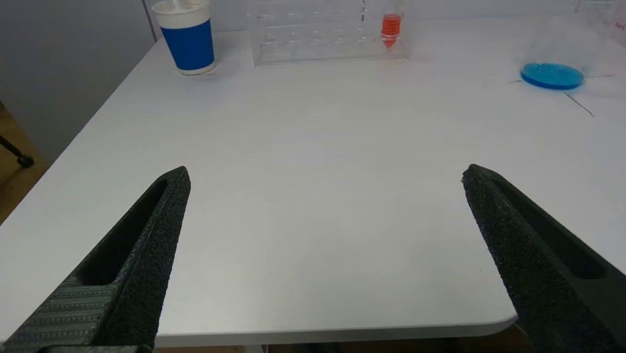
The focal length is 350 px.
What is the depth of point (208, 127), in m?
0.41
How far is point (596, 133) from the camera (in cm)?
36.0
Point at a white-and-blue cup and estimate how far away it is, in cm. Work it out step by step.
Pixel: (183, 12)
Endpoints: (163, 35), (210, 31)
Apparent size = sqrt((210 - 163)**2 + (35 - 31)**2) = 47 px
Real size ~ 6.6 cm
Depth = focal length * real size / apparent size = 350 * 6.6 / 47 = 49.1 cm
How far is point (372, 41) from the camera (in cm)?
52.9
